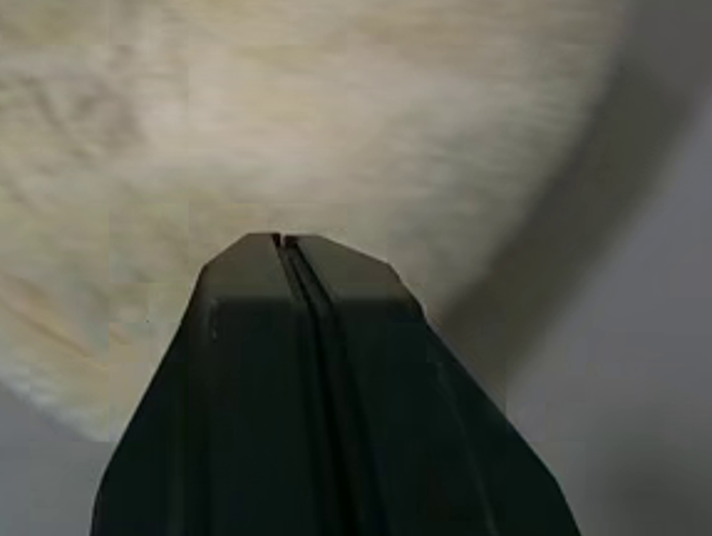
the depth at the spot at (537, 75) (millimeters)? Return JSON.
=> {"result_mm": 135}
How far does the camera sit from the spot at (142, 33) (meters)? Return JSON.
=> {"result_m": 0.146}
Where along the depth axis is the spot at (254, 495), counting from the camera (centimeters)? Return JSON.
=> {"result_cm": 6.3}
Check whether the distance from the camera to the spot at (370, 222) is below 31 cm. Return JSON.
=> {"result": true}
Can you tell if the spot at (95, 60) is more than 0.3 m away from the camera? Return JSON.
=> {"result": false}
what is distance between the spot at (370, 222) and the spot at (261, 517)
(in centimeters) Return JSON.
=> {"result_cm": 7.0}
